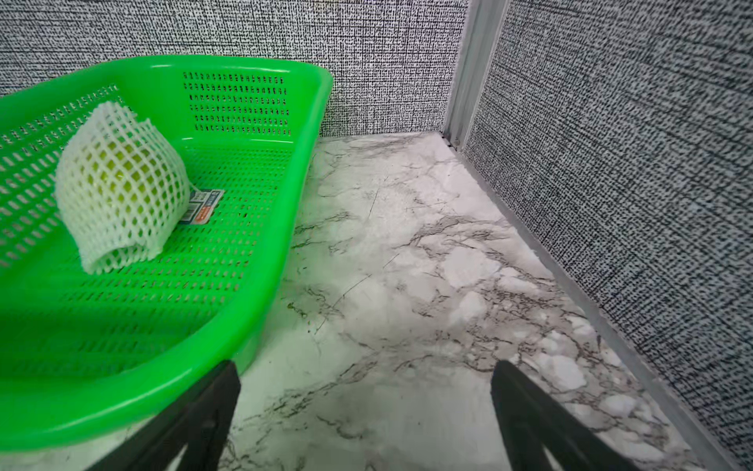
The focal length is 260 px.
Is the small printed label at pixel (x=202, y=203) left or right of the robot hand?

Pretty sure it's left.

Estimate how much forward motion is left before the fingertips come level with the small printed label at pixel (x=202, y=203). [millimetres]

Still 201 mm.

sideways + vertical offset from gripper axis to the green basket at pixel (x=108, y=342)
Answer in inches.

Shift 7.1 in left and 2.3 in down.

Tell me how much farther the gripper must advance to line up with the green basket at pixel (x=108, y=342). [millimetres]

Around 66 mm forward.

